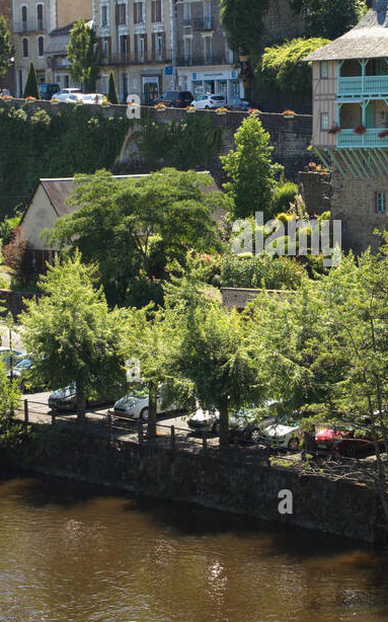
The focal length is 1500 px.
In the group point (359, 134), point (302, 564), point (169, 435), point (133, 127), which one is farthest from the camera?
point (133, 127)

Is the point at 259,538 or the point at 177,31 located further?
the point at 177,31

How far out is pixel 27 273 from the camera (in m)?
60.4

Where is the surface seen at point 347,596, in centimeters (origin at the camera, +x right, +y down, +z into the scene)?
(322, 597, 3134)

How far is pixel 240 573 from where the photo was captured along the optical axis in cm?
3341

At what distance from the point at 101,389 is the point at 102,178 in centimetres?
1345

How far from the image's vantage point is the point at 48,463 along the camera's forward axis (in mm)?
43102

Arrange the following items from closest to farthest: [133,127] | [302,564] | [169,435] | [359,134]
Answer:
[302,564], [169,435], [359,134], [133,127]

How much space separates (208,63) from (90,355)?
3748 centimetres

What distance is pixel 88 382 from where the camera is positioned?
1683 inches

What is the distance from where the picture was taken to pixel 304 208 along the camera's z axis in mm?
57665

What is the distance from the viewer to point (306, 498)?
36105mm

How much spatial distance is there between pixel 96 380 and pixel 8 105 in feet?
128

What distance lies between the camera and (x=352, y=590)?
104ft

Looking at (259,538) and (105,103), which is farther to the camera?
(105,103)

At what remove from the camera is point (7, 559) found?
3531 centimetres

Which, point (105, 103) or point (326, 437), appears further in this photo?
point (105, 103)

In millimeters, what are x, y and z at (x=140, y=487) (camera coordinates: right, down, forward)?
(-1434, 4744, 40467)

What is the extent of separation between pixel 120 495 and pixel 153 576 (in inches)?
283

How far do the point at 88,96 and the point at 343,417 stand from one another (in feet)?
148

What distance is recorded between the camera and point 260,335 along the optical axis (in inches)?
1455

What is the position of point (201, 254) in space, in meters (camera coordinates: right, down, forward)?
(0.25, -1.97, 52.43)

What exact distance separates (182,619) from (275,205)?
30023 mm
